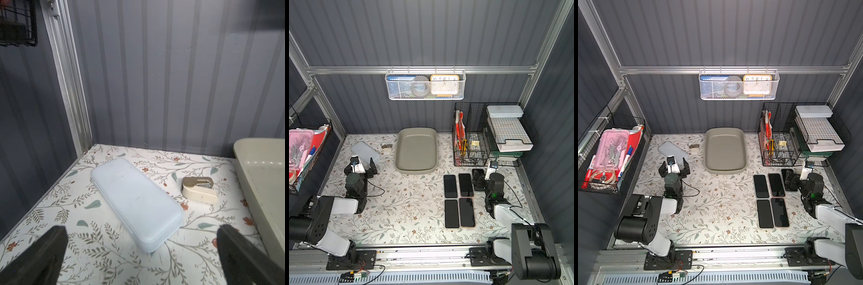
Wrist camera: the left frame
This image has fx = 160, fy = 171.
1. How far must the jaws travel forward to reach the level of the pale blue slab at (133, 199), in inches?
5.8 in
